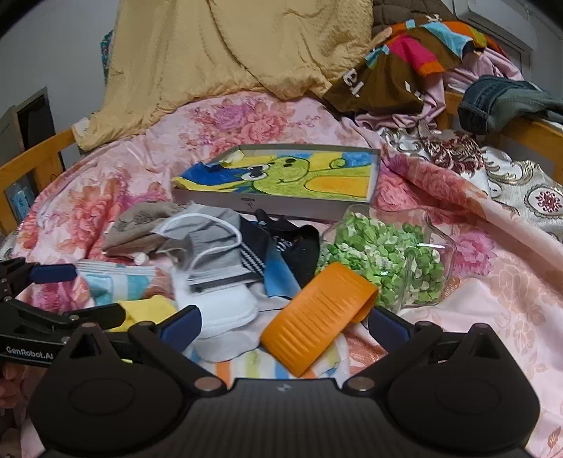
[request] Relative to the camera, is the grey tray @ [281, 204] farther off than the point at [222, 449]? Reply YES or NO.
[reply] YES.
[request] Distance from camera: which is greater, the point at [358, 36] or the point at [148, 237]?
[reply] It's the point at [358, 36].
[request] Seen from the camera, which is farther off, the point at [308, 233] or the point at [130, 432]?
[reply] The point at [308, 233] is the farther one.
